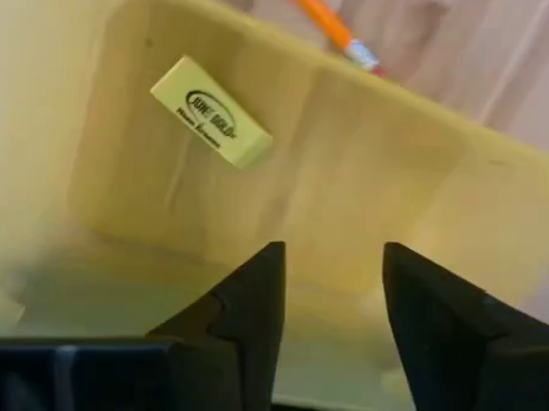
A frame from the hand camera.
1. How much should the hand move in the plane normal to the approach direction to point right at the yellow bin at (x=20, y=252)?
Move the gripper 14.2 cm to the left and 3.3 cm down.
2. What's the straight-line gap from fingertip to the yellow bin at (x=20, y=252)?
The yellow bin at (x=20, y=252) is 16.0 cm away.
